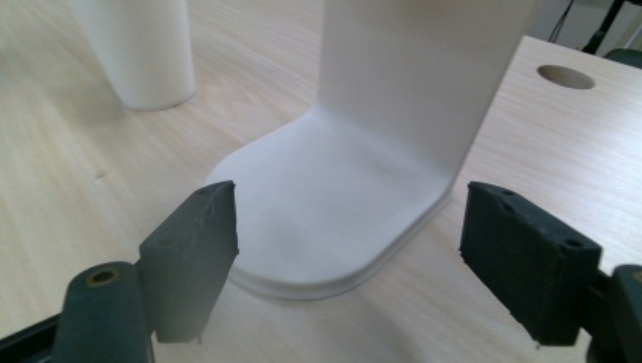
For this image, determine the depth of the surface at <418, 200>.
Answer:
~17.1 centimeters.
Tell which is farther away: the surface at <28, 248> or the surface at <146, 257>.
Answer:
The surface at <28, 248>.
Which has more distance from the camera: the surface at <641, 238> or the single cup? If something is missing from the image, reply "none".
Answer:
The single cup.
